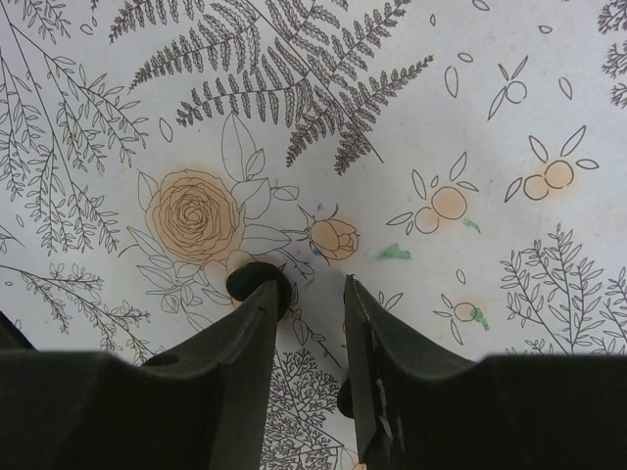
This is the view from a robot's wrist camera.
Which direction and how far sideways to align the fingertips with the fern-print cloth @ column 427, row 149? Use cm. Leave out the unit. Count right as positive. 4.1
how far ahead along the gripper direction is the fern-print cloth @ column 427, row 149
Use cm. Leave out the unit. 3.0
